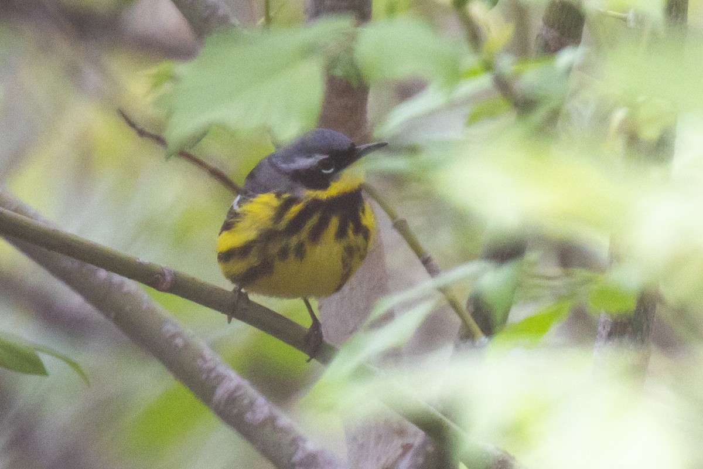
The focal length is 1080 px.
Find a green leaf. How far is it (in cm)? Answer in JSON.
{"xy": [252, 81], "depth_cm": 31.0}
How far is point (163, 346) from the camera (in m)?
0.458
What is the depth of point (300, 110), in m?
0.305
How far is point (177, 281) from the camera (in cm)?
37.3
